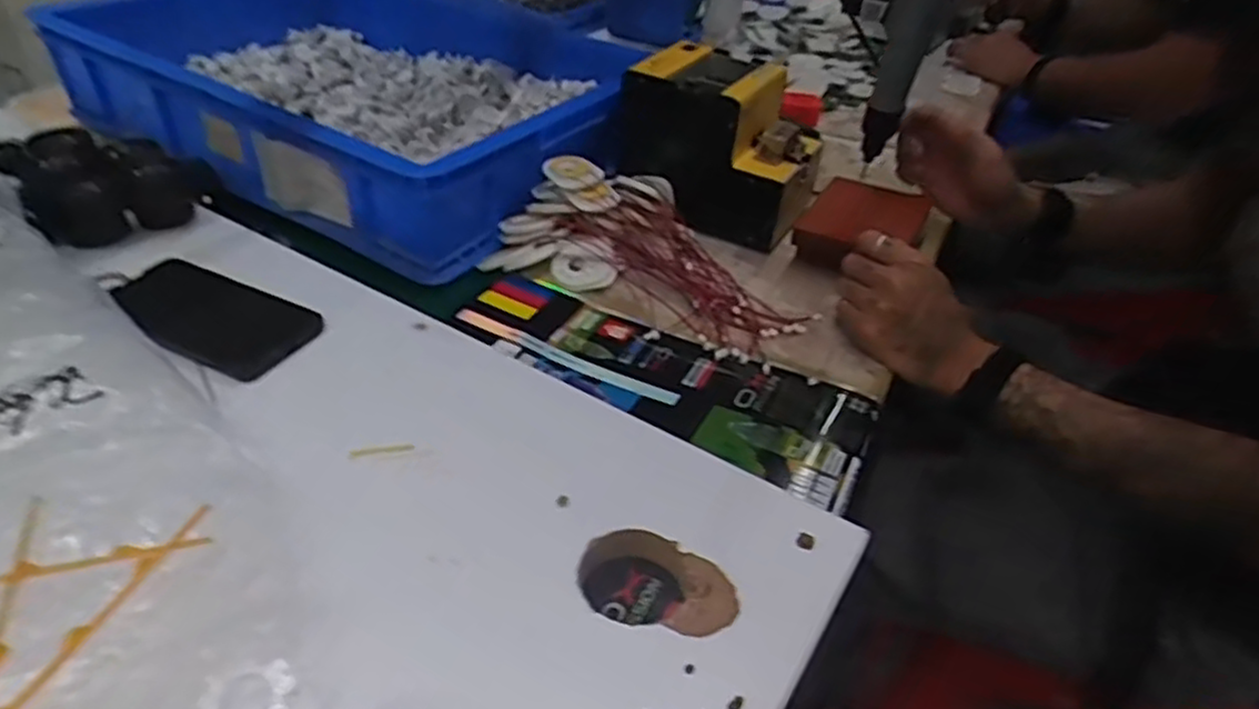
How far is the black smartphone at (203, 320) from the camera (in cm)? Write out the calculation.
Opposite edges: (116, 286), (291, 355)
True span parallel to the image plane ≈ 14.2 cm
Span in the image = √((291 − 116)² + (355 − 286)²) = 188 px
Focal length ≈ 750 px
Distance from the camera = focal length × true span / span in the image = 750 × 14.2 / 188 = 56.6 cm
